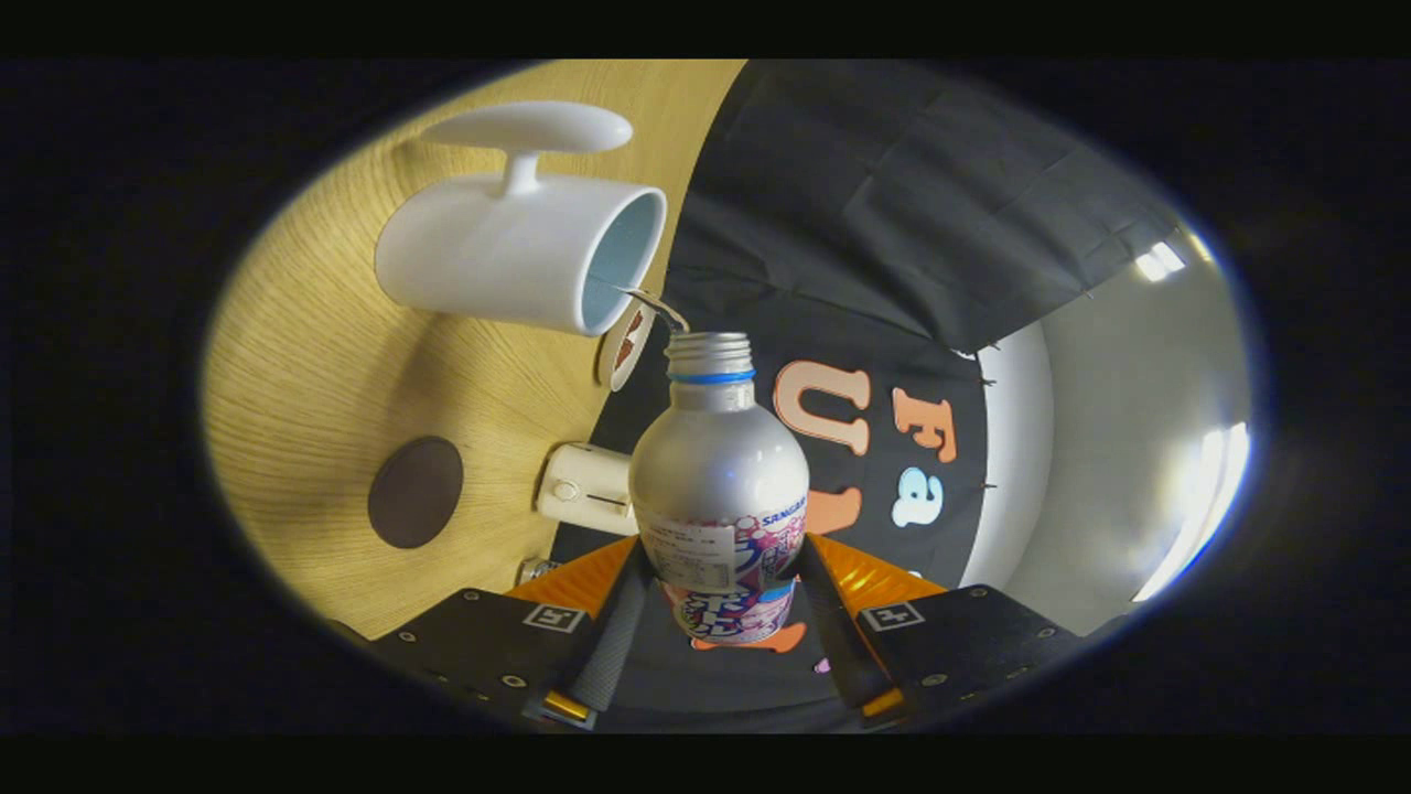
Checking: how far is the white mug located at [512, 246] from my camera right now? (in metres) ~0.073 metres.
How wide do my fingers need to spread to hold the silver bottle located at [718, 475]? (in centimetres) ~5.7 centimetres.
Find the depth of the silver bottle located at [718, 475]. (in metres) ~0.100 metres.
